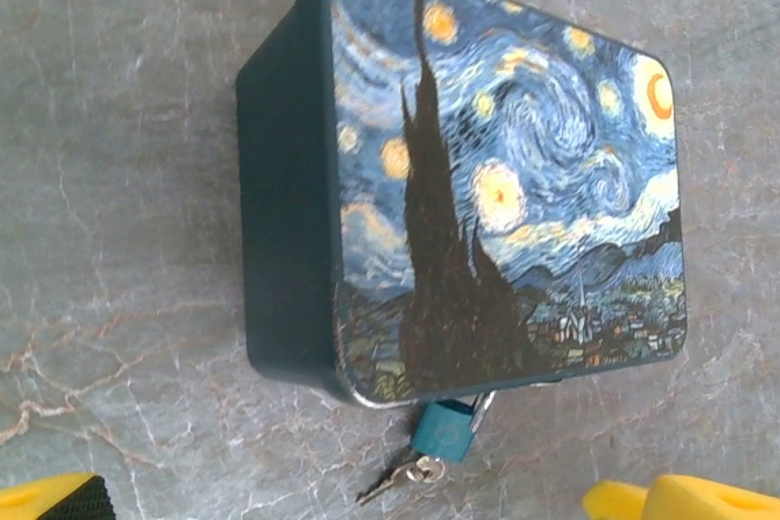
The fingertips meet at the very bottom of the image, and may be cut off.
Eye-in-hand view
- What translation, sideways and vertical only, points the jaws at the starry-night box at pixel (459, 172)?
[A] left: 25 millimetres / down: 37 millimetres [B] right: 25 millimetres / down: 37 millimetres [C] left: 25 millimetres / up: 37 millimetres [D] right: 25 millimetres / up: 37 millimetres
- [D]
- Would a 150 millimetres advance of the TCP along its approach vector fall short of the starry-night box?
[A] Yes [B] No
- [B]
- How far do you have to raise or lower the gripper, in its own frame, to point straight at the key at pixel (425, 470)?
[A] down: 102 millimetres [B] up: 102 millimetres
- [A]
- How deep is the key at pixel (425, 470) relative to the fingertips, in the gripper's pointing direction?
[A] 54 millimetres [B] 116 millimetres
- [B]
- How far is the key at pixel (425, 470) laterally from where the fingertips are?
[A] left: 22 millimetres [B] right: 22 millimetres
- [B]
